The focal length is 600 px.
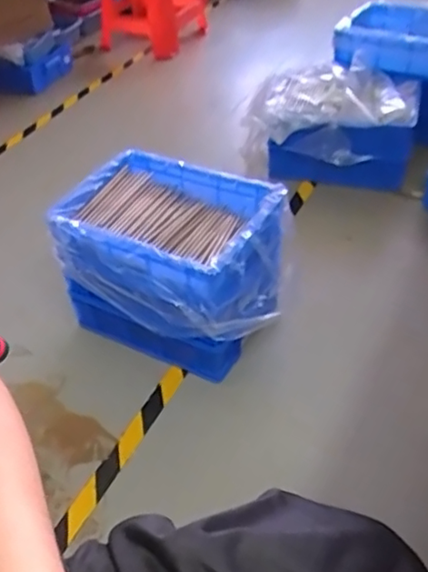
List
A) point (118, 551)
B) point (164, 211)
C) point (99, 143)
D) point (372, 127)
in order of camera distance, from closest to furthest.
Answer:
point (118, 551), point (164, 211), point (372, 127), point (99, 143)

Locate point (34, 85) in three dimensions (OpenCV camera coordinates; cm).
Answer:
(-62.3, -69.7, 208.3)

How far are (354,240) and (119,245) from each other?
65.5cm

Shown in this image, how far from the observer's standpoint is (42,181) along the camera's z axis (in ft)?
6.98

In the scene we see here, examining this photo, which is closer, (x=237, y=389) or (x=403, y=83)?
(x=237, y=389)

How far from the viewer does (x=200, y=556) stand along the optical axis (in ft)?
1.39

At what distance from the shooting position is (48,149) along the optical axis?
2144mm

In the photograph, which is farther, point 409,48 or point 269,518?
point 409,48

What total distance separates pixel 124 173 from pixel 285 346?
0.54 metres

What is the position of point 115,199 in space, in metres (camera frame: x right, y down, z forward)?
(-0.211, -0.185, 1.287)

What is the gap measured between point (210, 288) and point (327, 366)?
39.6 centimetres

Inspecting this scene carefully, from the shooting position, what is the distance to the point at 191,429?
1341 millimetres

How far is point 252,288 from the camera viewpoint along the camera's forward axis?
1.18 meters

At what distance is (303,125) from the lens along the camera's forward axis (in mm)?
1593

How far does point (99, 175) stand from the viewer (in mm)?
1269

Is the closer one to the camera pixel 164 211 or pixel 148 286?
pixel 148 286

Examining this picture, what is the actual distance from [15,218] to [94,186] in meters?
0.99

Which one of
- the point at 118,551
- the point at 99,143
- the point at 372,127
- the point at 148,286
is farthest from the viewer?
the point at 99,143

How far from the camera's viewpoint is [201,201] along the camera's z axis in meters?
1.29

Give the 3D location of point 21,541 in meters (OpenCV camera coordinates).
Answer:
(-0.082, 0.109, 0.253)

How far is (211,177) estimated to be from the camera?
1.25 m

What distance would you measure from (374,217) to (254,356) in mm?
518

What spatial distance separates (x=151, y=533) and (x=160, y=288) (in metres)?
0.72
